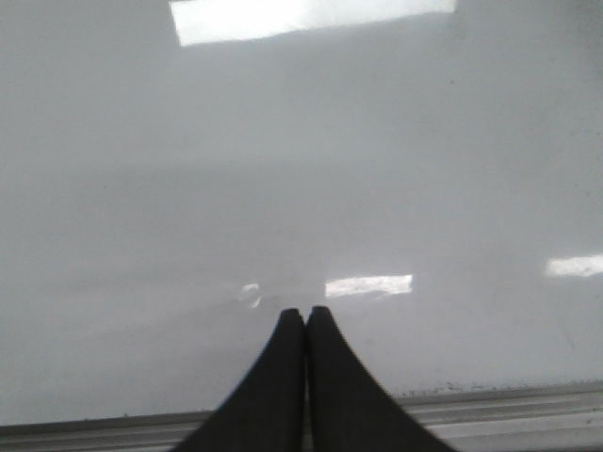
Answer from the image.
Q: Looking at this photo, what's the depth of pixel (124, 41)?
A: 15.5 centimeters
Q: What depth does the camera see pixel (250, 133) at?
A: 15.4 centimeters
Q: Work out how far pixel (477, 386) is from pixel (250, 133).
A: 10.9 centimeters
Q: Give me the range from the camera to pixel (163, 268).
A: 15.1 centimeters
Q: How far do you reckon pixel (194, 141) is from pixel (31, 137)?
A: 5.3 centimeters
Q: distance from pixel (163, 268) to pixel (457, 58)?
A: 12.0 centimeters
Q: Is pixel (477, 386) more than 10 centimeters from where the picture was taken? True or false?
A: True
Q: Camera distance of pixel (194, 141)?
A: 15.4 centimeters
